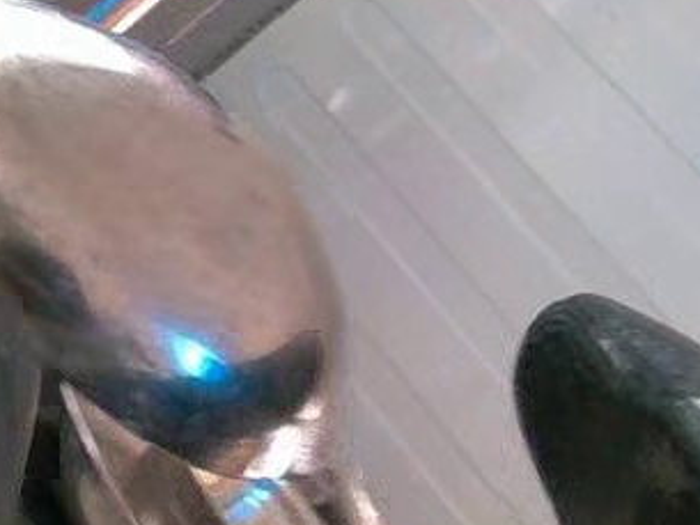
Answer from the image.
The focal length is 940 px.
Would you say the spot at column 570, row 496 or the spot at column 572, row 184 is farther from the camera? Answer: the spot at column 572, row 184
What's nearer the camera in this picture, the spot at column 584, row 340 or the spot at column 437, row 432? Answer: the spot at column 584, row 340
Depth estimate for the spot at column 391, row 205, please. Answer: about 699 millimeters
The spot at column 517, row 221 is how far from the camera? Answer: about 692 millimeters
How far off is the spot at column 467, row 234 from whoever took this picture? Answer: about 695 millimeters
